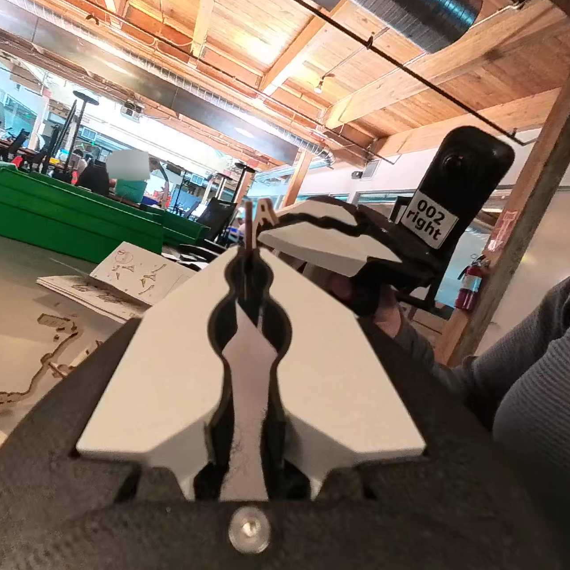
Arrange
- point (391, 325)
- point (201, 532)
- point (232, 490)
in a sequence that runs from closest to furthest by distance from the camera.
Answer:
point (201, 532) < point (232, 490) < point (391, 325)

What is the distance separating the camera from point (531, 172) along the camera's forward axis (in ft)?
8.494

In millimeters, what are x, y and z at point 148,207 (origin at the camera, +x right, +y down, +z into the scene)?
(-527, -297, 1325)

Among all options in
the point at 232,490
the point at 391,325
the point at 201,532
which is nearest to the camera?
the point at 201,532

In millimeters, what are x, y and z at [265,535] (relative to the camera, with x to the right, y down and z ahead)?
(-3, 36, 51)

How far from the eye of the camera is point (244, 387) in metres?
0.357

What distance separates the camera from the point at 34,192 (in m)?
0.514

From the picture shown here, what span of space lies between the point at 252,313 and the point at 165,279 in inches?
13.96

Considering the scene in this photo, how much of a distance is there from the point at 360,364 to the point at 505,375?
1.281 feet

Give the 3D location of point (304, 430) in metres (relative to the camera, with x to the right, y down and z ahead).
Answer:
(0.003, 0.028, 0.069)

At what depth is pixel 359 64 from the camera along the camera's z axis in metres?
4.923

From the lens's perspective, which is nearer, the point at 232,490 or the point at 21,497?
the point at 21,497

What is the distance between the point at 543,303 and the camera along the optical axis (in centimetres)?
39.3

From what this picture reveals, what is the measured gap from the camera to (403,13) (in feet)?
8.310

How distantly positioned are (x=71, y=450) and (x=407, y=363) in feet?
0.236

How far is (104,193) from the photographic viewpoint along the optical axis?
13.183 ft

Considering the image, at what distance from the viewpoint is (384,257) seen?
22.4 centimetres

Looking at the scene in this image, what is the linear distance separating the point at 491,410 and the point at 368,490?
1.369ft

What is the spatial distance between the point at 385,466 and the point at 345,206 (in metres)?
0.227

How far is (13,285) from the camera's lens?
0.363m

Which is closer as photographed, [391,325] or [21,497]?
[21,497]

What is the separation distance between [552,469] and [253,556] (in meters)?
0.316
